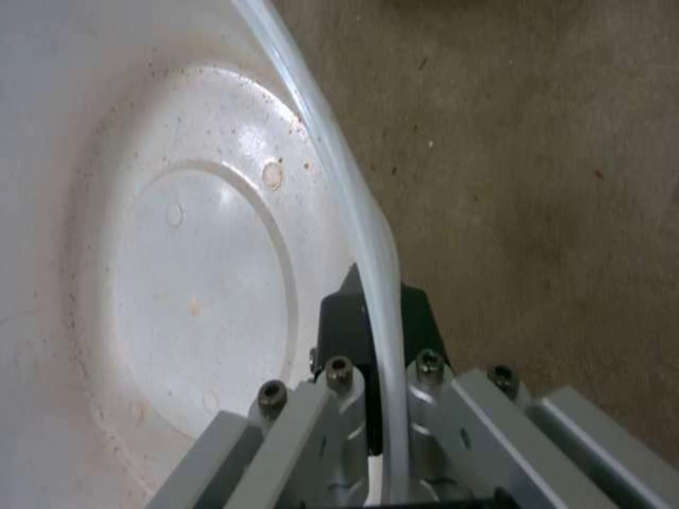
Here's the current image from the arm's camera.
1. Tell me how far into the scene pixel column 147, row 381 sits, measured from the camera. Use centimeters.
19.5 centimeters
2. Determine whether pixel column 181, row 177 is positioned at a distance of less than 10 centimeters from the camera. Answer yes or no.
no
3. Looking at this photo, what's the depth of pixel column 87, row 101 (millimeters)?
171 millimeters
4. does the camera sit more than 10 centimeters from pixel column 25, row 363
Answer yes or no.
yes
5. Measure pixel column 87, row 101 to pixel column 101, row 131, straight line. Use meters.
0.012 meters
